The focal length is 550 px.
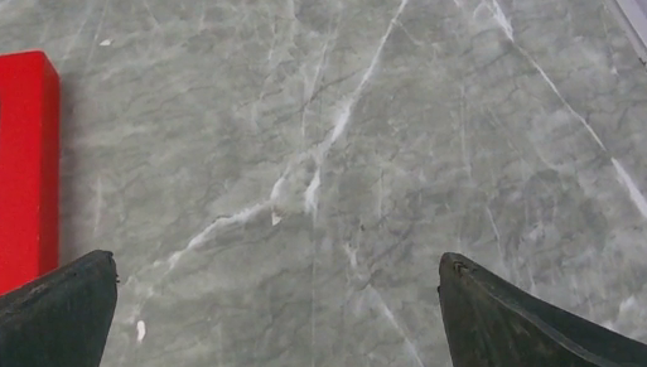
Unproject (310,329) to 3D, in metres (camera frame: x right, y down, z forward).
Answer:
(-0.005, 0.058, 0.218)

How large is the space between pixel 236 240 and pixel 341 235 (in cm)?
4.5

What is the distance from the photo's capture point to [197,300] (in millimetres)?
221

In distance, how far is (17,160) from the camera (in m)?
0.227

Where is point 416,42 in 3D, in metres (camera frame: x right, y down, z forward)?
(0.048, -0.073, 0.287)

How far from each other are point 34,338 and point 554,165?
0.226 metres

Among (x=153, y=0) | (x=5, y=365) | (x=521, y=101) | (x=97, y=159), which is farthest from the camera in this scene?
(x=153, y=0)

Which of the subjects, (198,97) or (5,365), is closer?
(5,365)

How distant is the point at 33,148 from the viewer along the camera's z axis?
9.01 inches

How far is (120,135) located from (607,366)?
0.759 ft

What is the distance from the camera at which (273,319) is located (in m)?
0.219

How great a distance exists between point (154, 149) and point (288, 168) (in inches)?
2.51

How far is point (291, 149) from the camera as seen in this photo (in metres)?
0.256

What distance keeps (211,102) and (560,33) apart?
0.184 meters

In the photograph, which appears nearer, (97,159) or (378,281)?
(378,281)

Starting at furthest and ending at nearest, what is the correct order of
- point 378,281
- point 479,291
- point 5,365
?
point 378,281 → point 479,291 → point 5,365

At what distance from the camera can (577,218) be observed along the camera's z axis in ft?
0.799

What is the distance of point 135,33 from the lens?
285mm

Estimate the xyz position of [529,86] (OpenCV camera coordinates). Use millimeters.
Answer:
(101, -48, 276)

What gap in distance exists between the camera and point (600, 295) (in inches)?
8.99

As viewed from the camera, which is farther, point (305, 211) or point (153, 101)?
point (153, 101)

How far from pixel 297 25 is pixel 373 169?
3.69 inches

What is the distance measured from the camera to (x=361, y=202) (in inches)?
9.62
